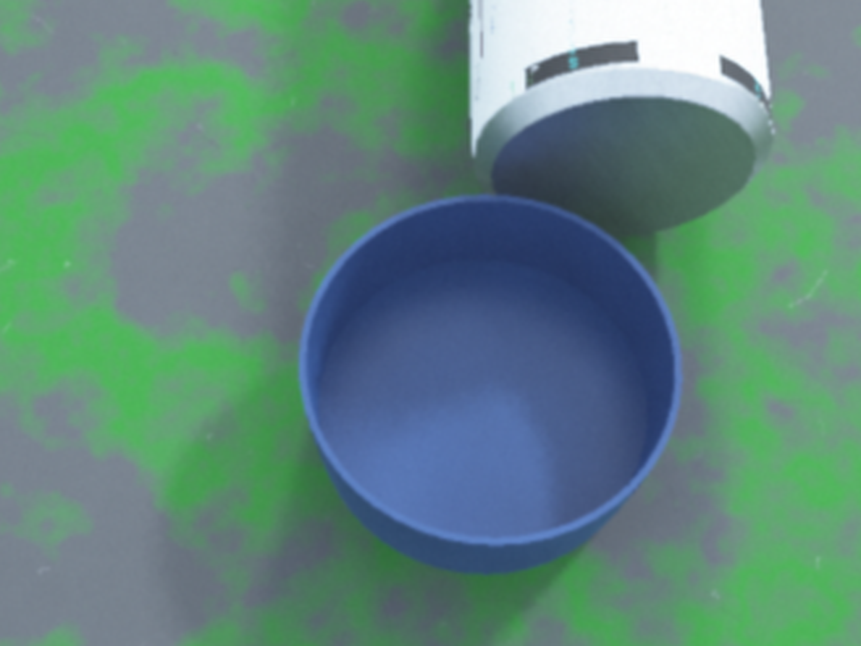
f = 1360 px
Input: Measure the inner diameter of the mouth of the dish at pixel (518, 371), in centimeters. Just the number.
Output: 7.8
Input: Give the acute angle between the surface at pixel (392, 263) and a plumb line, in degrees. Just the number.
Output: 5
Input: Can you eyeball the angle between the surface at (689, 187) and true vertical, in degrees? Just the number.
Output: 0
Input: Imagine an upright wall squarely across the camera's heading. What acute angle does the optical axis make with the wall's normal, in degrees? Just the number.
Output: 64
